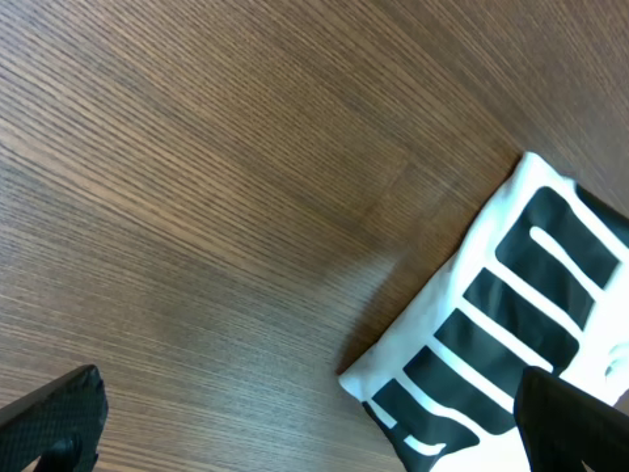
The along-axis distance from the fingertips to the T-shirt near (565,294) works out to 13.5cm.
Lining my fingers up with the T-shirt near (565,294) takes a sideways move of 14.6cm right.
